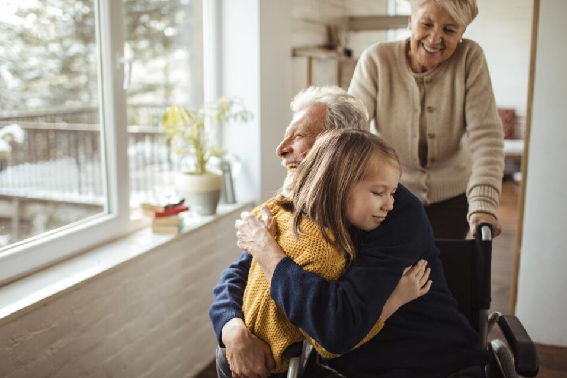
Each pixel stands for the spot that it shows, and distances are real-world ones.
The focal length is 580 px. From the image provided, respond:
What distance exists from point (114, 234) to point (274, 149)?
43.0 inches

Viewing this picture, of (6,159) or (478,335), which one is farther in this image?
(6,159)

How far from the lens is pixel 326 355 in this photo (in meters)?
1.34

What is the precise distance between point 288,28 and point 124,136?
127 cm

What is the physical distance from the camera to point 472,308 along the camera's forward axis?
1.64 metres

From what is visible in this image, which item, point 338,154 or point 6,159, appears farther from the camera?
point 6,159

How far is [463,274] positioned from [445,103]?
62 cm

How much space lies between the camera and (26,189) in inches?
79.2

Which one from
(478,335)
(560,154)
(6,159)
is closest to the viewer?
(478,335)

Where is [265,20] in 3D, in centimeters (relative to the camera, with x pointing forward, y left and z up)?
(294, 9, 86)

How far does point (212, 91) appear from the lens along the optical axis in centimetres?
299

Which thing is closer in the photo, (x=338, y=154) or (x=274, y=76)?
(x=338, y=154)

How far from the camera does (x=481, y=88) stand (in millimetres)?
1921

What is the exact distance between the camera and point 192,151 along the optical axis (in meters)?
2.67

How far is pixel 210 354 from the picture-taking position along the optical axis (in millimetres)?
2751

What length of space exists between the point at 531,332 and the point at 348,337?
215cm

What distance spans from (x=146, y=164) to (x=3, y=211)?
84cm

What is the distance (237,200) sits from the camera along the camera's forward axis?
3042mm

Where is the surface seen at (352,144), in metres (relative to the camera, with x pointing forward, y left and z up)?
(1.23, -0.15, 0.10)

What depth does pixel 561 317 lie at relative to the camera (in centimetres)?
293

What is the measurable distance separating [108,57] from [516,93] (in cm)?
624

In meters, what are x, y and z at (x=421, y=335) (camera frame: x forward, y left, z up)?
(1.33, -0.32, -0.34)

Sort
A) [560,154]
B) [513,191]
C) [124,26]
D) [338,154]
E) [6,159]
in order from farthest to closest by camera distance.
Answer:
[513,191] > [560,154] > [124,26] > [6,159] > [338,154]
